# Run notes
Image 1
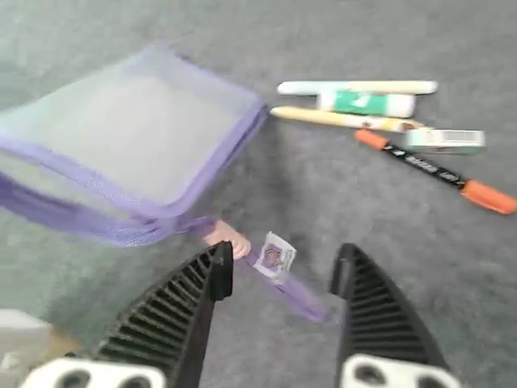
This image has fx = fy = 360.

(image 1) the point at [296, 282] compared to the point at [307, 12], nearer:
point at [296, 282]
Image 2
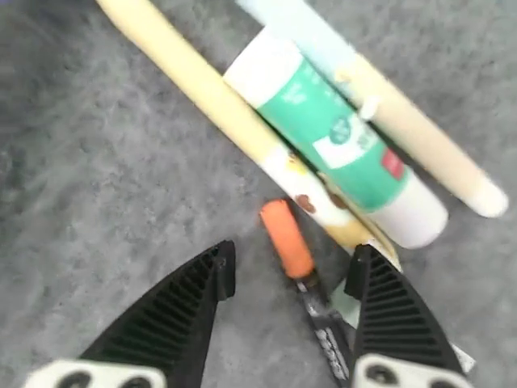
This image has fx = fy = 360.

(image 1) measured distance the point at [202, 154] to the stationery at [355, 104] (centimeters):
15
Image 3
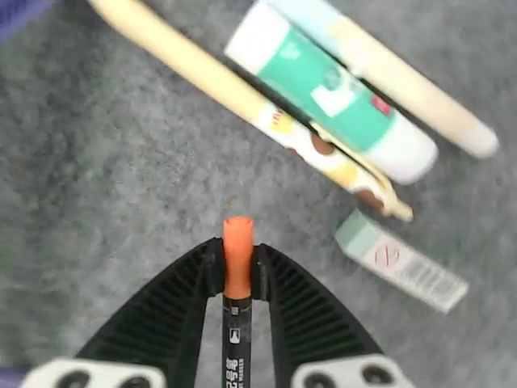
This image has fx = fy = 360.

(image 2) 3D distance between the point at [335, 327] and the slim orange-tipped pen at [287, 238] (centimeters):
4
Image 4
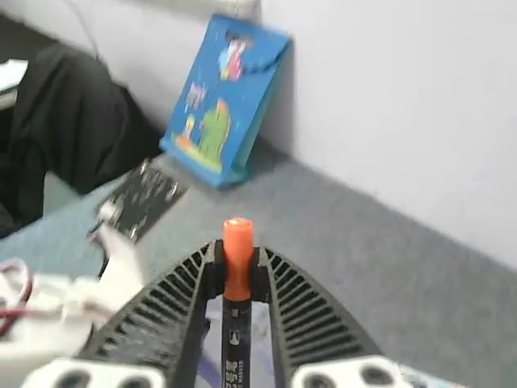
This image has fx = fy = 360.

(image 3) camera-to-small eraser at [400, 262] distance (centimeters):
15
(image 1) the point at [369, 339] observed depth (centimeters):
9
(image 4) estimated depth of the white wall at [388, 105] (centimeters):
52
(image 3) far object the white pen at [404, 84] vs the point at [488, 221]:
point at [488, 221]
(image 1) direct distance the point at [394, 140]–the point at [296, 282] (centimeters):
16
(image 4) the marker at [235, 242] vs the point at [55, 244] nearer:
marker at [235, 242]
